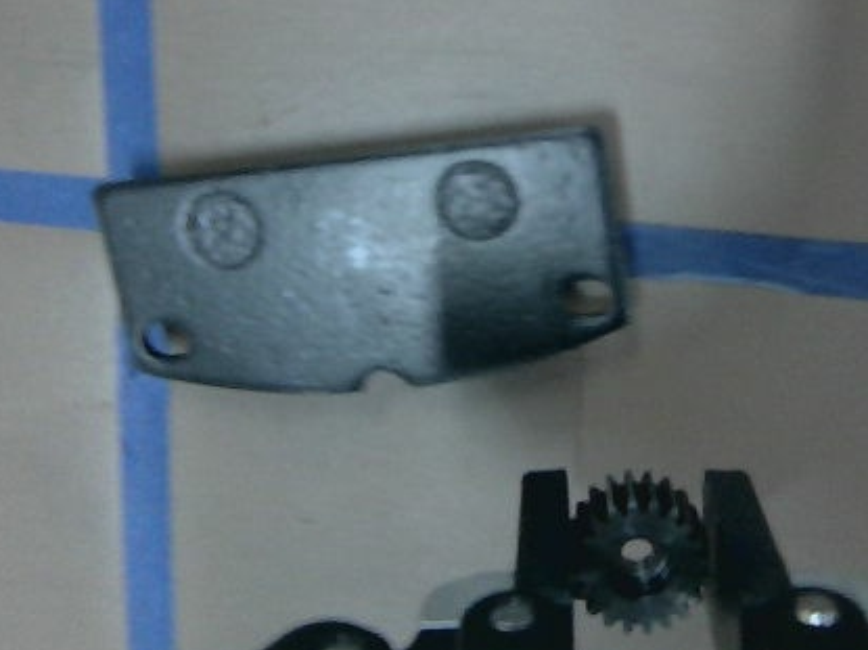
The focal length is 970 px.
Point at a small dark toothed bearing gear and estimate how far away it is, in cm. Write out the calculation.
Position in the image: (641, 529)
Edge pixels: (582, 551), (705, 551)
Span in the image = 705 - 582 = 123 px
True span: about 1.7 cm
Depth = focal length * true span / span in the image = 970 * 1.7 / 123 = 13.4 cm
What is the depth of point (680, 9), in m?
0.16
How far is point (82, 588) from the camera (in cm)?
19.4
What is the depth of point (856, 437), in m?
0.17
